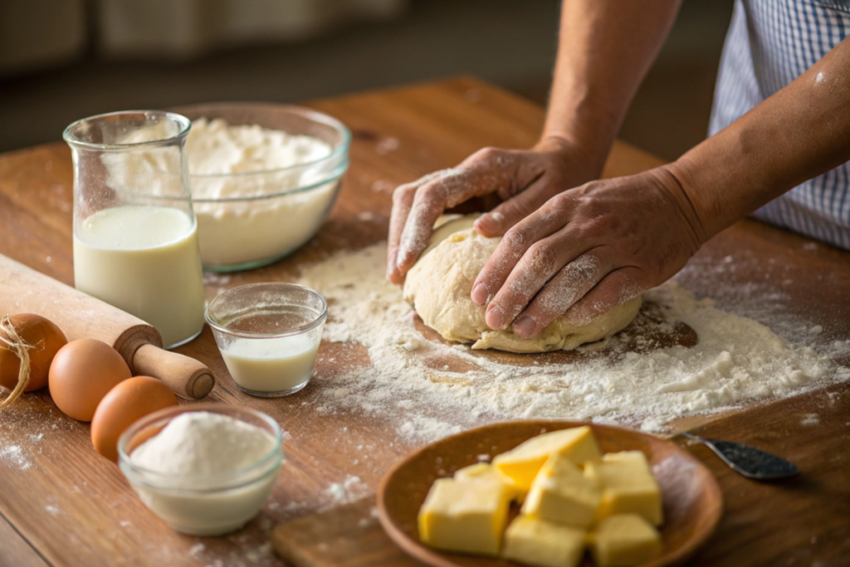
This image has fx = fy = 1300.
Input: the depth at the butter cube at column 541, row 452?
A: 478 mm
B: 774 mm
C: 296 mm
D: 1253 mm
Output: B: 774 mm
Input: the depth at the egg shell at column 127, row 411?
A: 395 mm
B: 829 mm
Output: B: 829 mm
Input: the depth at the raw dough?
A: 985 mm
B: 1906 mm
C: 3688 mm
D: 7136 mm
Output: A: 985 mm
